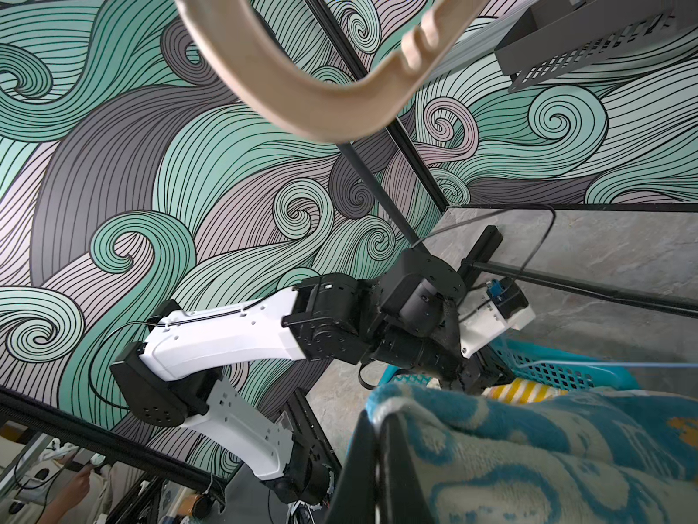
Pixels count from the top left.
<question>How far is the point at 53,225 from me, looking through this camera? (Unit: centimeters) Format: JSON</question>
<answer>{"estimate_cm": 59.6}</answer>
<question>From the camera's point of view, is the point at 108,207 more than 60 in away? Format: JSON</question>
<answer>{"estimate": false}</answer>
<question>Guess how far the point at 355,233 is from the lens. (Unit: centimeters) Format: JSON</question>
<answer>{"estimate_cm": 90.4}</answer>
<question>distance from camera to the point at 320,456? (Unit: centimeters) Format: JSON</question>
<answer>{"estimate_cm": 64.3}</answer>
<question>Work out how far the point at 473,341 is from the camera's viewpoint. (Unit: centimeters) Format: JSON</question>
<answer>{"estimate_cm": 33.0}</answer>
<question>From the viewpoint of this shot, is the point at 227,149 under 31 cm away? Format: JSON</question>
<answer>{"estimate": false}</answer>
